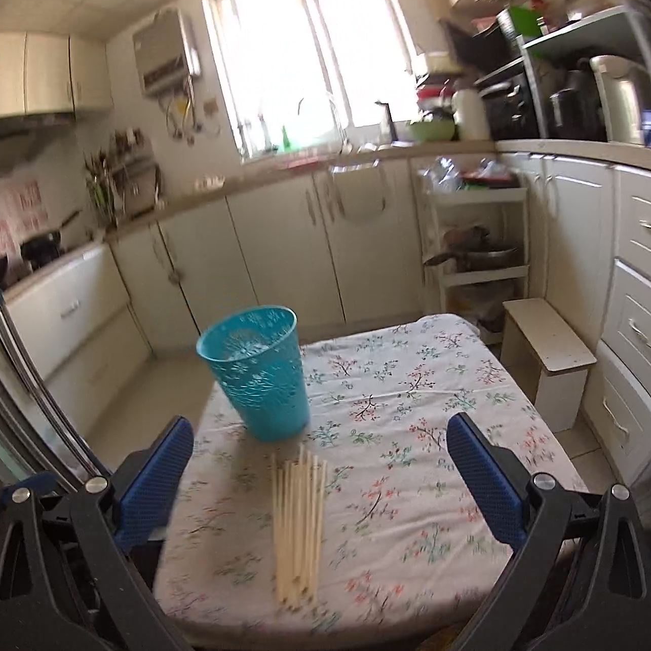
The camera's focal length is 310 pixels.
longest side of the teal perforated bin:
19 centimeters.
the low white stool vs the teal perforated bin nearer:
The teal perforated bin.
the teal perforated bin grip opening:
11 centimeters.
